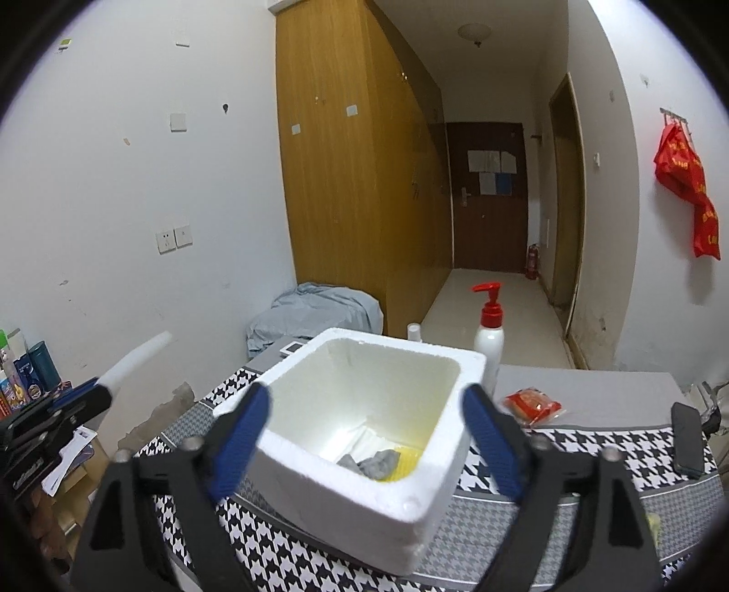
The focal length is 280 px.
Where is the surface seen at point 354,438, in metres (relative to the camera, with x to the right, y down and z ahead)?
(-0.013, 0.159, 0.320)

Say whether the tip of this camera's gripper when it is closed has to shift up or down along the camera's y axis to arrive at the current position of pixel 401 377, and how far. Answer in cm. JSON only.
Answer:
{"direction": "down", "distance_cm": 3.2}

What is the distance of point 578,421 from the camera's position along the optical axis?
30.2cm

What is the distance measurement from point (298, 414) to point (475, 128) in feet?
12.786

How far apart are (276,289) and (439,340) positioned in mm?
1239

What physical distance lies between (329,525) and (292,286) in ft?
5.328

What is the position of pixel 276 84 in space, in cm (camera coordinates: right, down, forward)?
(-54.4, -138.0, 122.5)

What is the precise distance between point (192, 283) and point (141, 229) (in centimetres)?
35.1

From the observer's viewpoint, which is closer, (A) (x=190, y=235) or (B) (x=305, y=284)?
(A) (x=190, y=235)

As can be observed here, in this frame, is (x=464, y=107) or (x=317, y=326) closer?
(x=317, y=326)

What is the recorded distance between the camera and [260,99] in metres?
1.165

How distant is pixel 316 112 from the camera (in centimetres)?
122.9

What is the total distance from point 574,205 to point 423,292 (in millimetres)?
1687

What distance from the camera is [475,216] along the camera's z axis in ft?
11.053

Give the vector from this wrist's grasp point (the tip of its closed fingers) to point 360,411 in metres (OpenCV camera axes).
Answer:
(-0.007, 0.088, 0.199)

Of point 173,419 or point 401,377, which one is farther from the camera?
point 173,419

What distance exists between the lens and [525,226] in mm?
3116

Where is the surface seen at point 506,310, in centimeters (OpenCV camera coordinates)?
(133.4, 0.2, 240.7)

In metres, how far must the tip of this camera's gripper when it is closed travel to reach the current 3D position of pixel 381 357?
0.155

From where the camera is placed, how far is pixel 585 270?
57.11 inches

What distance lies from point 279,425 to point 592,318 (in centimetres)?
181.8

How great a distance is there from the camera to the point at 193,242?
1.033m

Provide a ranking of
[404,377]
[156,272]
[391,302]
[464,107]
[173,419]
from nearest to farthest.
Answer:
1. [404,377]
2. [156,272]
3. [173,419]
4. [391,302]
5. [464,107]

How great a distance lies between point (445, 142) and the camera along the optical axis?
10.057 feet

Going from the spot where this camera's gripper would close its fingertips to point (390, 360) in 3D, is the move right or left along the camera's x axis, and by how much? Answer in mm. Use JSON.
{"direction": "right", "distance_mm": 24}

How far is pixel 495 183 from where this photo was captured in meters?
3.077

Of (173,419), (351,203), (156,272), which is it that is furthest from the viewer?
(351,203)
